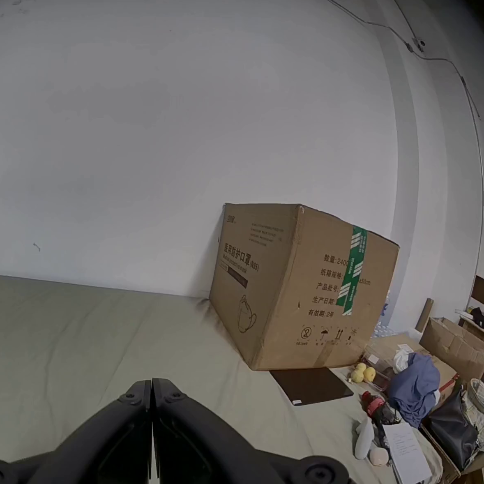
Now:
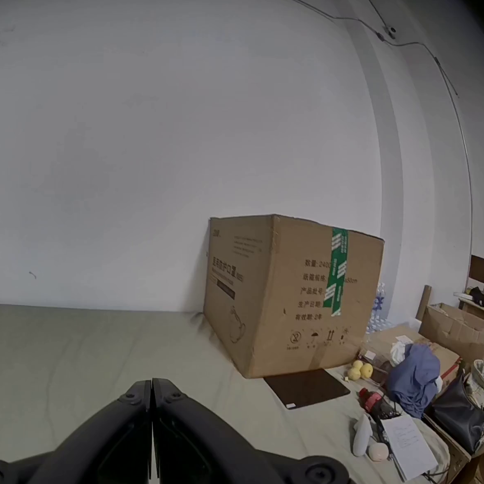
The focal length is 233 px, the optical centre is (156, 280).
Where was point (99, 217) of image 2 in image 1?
[111, 191]
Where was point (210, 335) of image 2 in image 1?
[216, 323]
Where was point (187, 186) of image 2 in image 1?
[205, 168]
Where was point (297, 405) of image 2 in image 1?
[303, 402]
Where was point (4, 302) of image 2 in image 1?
[4, 273]
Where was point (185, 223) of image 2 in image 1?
[199, 206]
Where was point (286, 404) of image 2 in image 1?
[292, 400]
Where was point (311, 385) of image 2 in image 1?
[316, 383]
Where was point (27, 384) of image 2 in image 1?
[25, 361]
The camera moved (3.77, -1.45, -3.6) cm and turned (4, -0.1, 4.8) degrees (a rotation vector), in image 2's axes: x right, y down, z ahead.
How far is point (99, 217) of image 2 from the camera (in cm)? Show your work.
In image 1: (111, 191)
Lens distortion: small
With the camera's turn undone = (111, 191) rotated by (-4, 0.1, -4.8) degrees = (106, 213)
Disparity in x = 106 − 99 = 7 px, too small to triangulate
Depth ≈ 110.5 cm
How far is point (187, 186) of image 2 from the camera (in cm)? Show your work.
In image 1: (205, 168)
Lens distortion: too large to triangulate
Depth ≈ 109.8 cm
